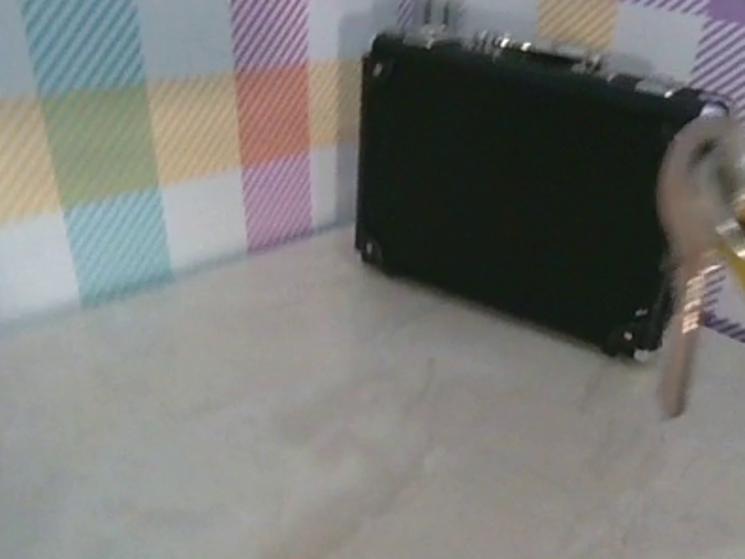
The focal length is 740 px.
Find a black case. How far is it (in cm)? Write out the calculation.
Pixel: (510, 155)
Edge pixels: (494, 308), (542, 49)
Apparent size = √((542 − 494)² + (308 − 49)²) = 263 px
Actual size ≈ 21.2 cm
Depth = focal length × actual size ÷ apparent size = 740 × 21.2 ÷ 263 = 59.7 cm
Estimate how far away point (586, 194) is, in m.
0.562
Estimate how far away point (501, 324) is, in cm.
65.5
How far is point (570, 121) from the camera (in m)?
0.542
